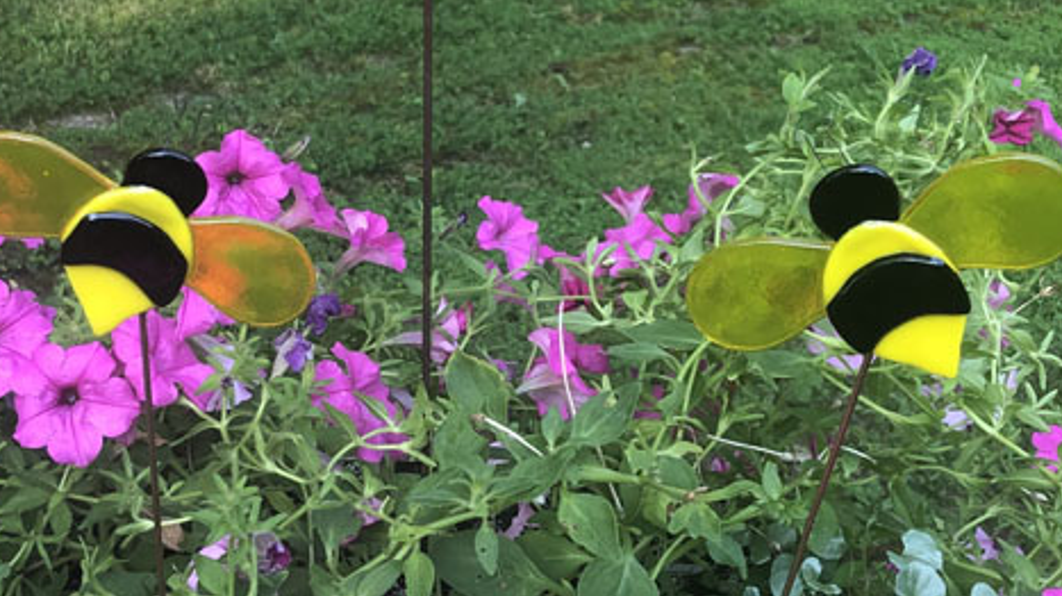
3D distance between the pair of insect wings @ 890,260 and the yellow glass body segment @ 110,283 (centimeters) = 29.9
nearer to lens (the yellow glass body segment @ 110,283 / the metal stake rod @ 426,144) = yellow glass body segment
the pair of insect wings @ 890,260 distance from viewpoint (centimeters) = 74.6
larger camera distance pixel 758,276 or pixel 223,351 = pixel 223,351
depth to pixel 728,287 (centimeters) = 83.5
